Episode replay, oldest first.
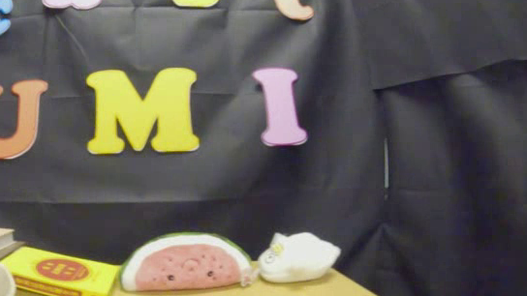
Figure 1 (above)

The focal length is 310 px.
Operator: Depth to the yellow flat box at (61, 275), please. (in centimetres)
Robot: 50.0
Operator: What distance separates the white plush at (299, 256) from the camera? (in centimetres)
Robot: 70.8
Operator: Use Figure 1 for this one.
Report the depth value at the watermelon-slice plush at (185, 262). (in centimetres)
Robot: 62.9
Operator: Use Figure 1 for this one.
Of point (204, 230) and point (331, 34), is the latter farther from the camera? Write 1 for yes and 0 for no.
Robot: 1
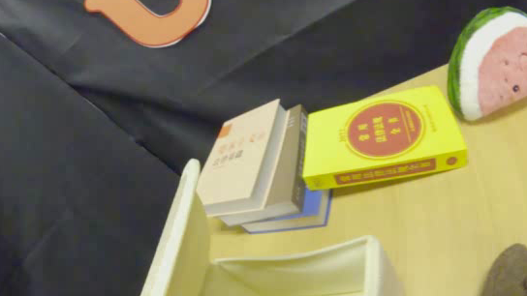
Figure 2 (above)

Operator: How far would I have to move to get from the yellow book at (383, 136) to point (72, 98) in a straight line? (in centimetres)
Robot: 92.9
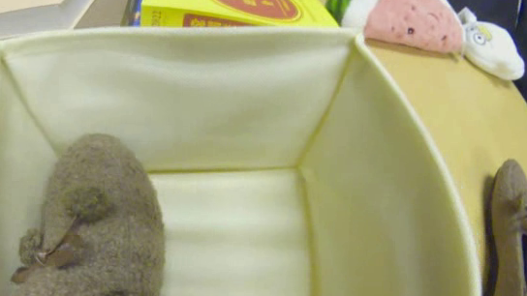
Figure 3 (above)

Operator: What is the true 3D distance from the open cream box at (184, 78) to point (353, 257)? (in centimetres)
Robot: 15.1
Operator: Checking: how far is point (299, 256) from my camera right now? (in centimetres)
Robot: 22.5
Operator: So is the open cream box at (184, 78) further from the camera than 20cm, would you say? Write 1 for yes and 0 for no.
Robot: 0
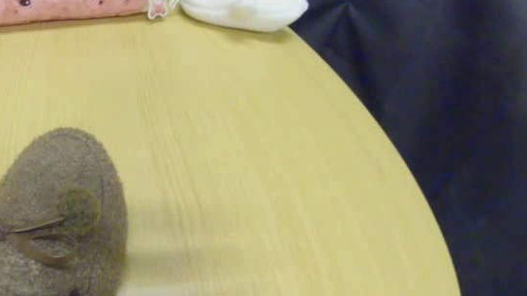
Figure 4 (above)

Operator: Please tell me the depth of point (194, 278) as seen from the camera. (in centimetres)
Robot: 18.0
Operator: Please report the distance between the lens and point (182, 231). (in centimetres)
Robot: 20.2
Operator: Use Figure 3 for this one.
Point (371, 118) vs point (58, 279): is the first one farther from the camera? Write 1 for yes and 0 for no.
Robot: 1
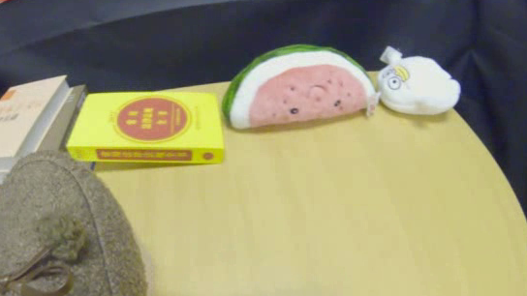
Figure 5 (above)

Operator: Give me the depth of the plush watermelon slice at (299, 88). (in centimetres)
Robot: 56.3
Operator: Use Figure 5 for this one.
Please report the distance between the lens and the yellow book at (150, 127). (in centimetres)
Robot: 51.7
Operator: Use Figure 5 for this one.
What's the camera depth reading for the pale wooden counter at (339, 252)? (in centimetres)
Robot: 40.8
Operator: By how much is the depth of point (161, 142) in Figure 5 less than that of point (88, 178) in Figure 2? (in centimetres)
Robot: 36.9
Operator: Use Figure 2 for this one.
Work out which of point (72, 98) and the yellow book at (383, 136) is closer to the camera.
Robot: yellow book at (383, 136)
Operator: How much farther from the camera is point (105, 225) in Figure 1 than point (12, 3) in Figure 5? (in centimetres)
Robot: 33.6
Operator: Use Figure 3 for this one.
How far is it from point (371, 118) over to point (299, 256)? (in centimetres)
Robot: 13.1
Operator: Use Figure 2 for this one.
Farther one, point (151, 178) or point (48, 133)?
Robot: point (151, 178)
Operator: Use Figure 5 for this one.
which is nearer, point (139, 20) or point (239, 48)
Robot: point (139, 20)
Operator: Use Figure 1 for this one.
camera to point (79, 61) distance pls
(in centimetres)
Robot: 90.3
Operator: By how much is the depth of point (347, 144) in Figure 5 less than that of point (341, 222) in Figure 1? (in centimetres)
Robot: 54.0
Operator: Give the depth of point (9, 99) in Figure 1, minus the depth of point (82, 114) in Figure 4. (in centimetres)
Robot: 56.1
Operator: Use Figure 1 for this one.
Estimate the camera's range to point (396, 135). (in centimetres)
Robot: 112.9
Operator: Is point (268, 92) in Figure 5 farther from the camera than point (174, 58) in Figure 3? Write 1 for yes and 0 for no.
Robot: 1
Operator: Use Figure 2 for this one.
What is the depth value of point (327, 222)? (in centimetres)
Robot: 52.3
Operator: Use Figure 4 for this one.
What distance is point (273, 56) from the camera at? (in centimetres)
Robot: 47.1
